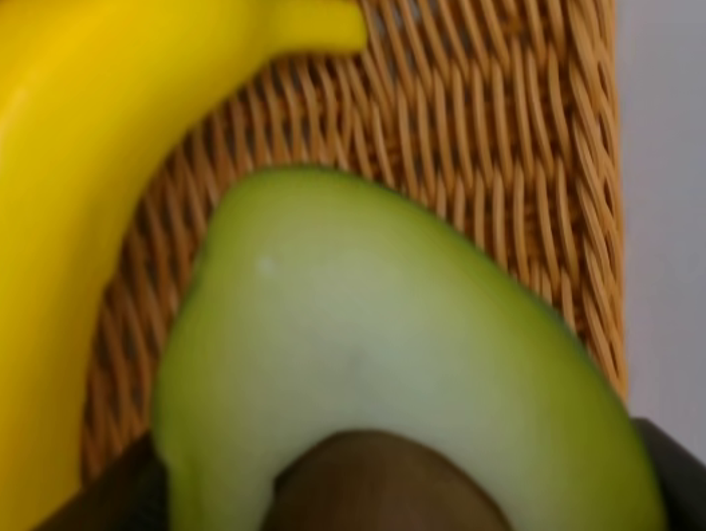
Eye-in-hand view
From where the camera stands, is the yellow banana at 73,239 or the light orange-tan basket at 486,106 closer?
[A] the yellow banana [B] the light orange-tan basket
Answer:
A
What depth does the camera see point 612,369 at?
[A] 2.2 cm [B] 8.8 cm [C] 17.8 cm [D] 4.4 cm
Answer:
C
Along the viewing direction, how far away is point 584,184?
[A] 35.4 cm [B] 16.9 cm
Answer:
B
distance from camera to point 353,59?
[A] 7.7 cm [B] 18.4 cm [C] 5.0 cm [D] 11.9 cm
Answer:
B
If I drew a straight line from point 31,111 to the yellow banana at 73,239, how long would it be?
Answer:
1.9 cm
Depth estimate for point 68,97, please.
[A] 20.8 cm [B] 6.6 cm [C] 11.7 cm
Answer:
C
